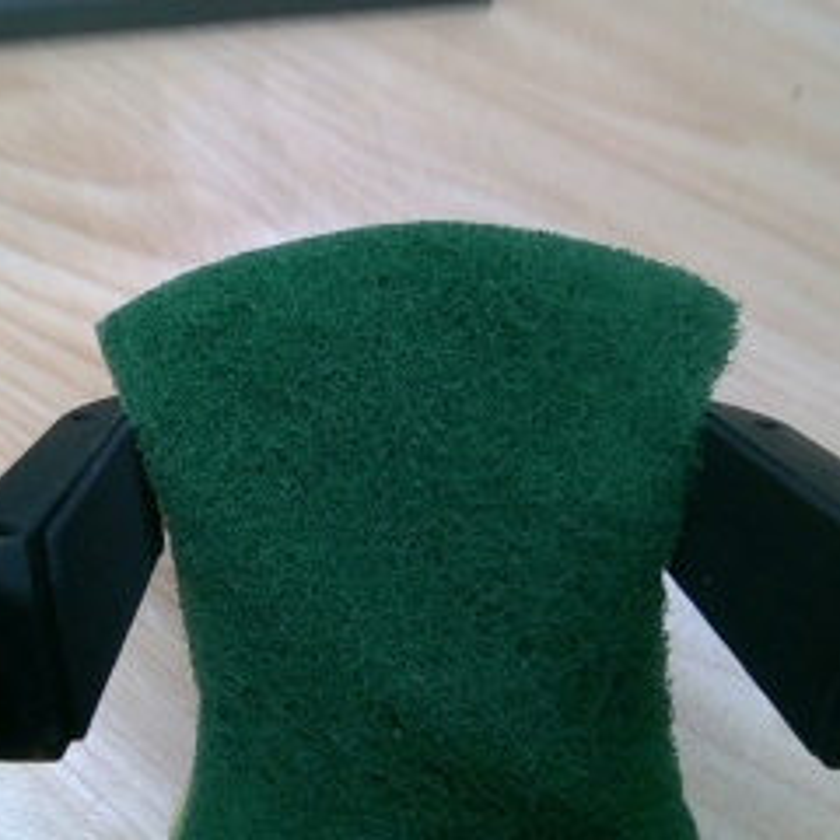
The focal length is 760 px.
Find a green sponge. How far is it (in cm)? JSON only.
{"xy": [414, 393], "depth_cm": 8.7}
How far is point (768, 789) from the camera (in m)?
0.14
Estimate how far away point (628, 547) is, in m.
0.09
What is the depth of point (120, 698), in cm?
15.1
